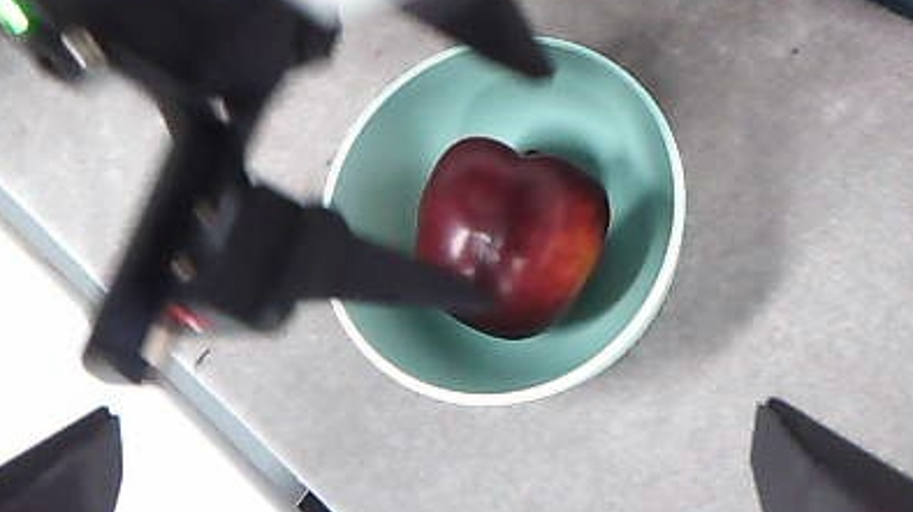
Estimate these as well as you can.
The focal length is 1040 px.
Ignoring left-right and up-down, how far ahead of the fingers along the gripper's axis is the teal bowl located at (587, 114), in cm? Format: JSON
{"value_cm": 23.8}
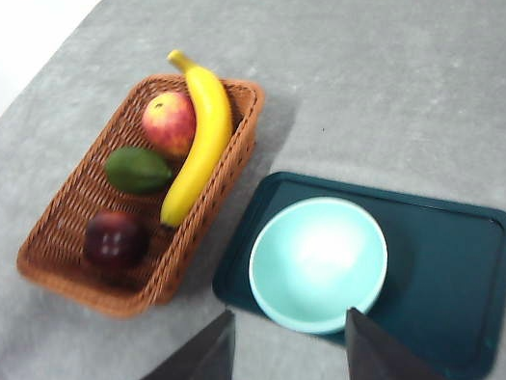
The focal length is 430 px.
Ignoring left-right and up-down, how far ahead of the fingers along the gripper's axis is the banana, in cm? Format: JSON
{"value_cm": 40.0}
